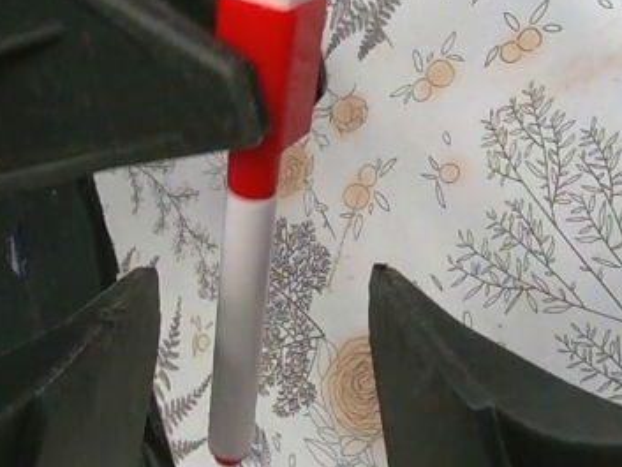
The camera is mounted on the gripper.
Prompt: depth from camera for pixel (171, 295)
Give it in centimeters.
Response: 34.4 cm.

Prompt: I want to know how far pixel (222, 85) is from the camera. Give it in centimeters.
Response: 9.9 cm.

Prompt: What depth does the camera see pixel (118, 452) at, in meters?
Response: 0.107 m.

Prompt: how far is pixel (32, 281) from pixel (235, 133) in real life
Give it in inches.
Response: 13.9 in.

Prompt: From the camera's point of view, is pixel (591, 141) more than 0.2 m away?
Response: Yes.

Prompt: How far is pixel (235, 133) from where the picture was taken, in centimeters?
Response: 10.2 cm.

